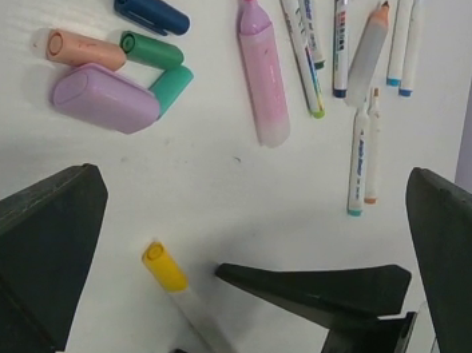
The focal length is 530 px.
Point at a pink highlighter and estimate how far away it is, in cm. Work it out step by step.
Position in the image: (256, 26)
Endpoints: (245, 69), (278, 63)
Size in the image = √((278 − 245)² + (69 − 63)²) = 34 px
Real size ≈ 2.0 cm
Depth = focal length × real size ÷ size in the image = 530 × 2.0 ÷ 34 = 31.2 cm
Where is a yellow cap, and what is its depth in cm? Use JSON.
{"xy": [158, 260], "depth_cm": 26.4}
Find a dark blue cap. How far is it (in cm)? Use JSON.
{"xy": [137, 6], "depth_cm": 22.4}
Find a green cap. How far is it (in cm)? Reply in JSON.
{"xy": [143, 50], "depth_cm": 23.2}
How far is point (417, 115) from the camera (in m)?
0.606
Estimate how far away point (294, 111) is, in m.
0.370
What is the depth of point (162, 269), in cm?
26.7
